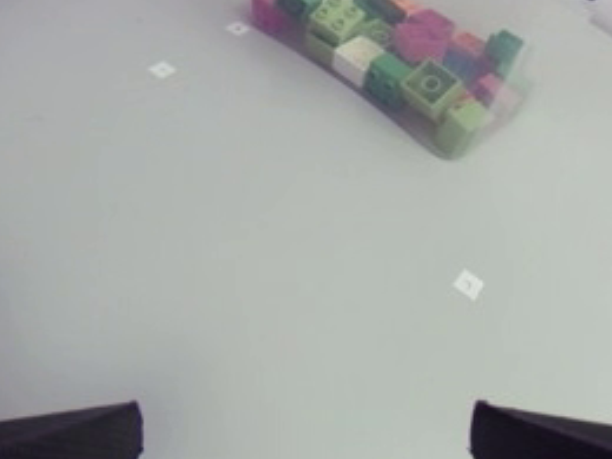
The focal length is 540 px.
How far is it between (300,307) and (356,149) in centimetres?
13.2

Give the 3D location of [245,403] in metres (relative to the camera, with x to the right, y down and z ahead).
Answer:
(-0.031, 0.088, 0.261)

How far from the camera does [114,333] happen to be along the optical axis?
0.902 feet

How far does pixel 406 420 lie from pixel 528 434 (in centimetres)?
19.7

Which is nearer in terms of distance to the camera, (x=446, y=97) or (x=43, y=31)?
(x=446, y=97)

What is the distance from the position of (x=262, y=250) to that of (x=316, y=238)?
3.4cm

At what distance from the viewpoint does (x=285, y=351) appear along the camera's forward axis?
0.279 meters

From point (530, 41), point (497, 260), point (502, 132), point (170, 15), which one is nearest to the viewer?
point (530, 41)

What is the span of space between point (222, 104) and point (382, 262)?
170 mm

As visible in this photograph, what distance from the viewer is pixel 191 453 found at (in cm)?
24.2

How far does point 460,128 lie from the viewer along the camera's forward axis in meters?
0.347

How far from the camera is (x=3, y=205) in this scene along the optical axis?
316mm

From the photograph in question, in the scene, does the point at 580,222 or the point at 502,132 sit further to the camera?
the point at 502,132

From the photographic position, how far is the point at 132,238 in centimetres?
31.1

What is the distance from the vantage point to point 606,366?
29.2 cm

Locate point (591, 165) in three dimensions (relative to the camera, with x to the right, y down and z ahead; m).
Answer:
(0.236, -0.057, 0.398)

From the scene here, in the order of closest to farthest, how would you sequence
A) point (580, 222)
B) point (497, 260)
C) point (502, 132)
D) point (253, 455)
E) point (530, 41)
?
point (253, 455) < point (530, 41) < point (497, 260) < point (580, 222) < point (502, 132)

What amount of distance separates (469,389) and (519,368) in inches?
1.42

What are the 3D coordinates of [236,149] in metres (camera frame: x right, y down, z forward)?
(-0.047, -0.055, 0.361)

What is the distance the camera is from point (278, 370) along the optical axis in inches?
10.74

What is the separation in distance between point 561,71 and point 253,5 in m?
0.303

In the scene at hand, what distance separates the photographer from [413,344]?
0.948 ft
